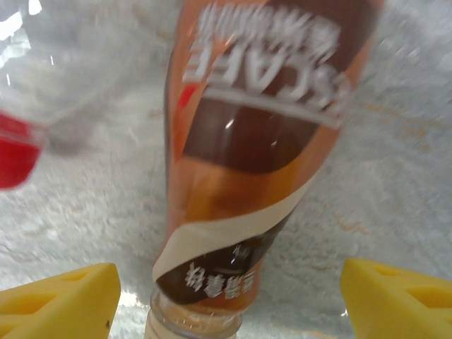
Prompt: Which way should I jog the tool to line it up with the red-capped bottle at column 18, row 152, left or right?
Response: left

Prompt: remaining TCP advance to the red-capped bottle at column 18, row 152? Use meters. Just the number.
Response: 0.015

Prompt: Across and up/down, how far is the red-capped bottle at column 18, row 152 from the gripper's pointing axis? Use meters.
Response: left 0.070 and up 0.039

